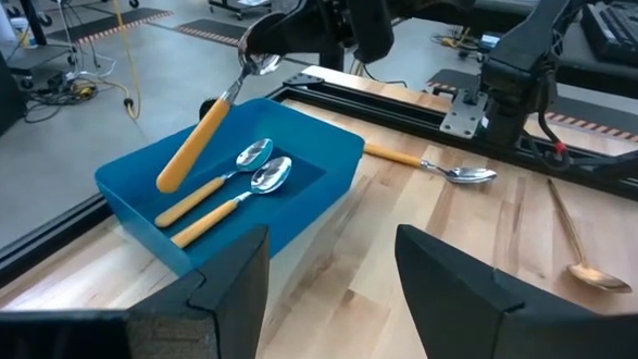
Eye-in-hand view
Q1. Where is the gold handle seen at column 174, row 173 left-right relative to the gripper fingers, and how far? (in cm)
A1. 11.9 centimetres left

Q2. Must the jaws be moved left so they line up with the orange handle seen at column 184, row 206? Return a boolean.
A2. true

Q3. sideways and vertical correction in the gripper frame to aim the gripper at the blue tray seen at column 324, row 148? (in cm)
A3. 1.8 centimetres right; 6.8 centimetres down

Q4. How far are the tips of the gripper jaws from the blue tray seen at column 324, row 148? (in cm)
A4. 36.3 centimetres

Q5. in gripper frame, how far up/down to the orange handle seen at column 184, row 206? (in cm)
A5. 11.4 centimetres down

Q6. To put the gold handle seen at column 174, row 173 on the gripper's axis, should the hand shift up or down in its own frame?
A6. down

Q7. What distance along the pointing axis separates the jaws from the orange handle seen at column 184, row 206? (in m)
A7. 0.272 metres

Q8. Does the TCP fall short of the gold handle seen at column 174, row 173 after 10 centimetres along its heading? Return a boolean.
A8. true

